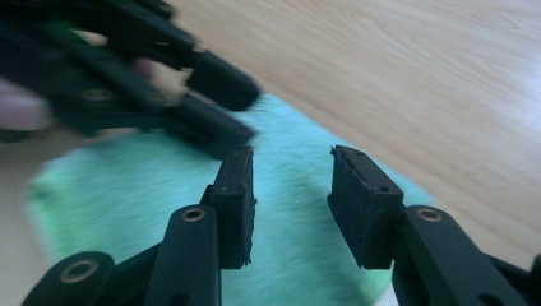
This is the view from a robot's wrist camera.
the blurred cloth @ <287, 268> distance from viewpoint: 9.4 centimeters
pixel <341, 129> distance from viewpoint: 16.2 centimeters
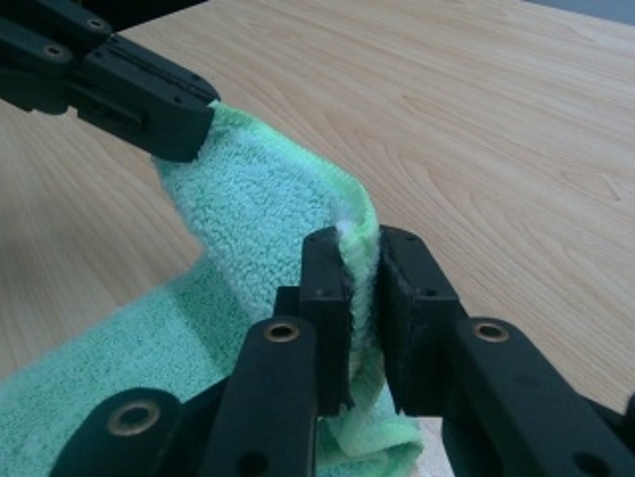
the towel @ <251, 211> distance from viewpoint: 11.5 centimeters
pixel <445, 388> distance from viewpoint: 7.5 centimeters
